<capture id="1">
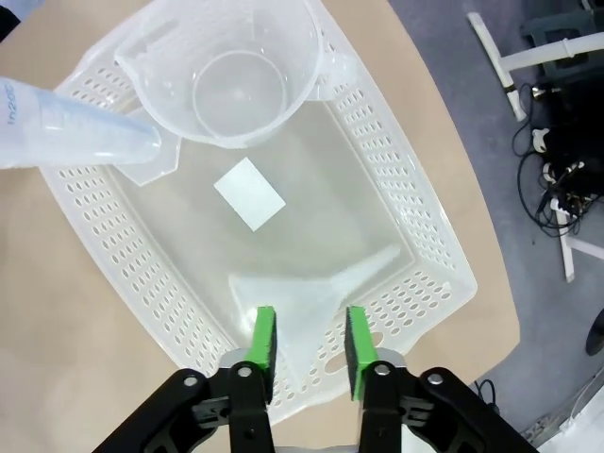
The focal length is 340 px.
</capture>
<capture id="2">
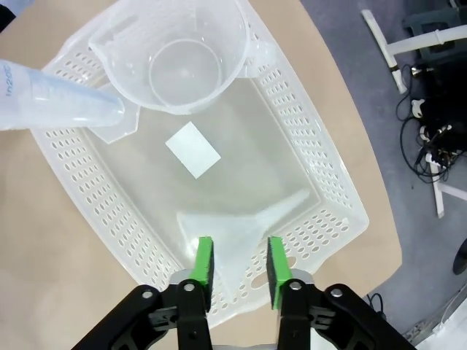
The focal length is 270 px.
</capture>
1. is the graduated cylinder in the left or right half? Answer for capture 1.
left
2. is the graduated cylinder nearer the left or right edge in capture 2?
left
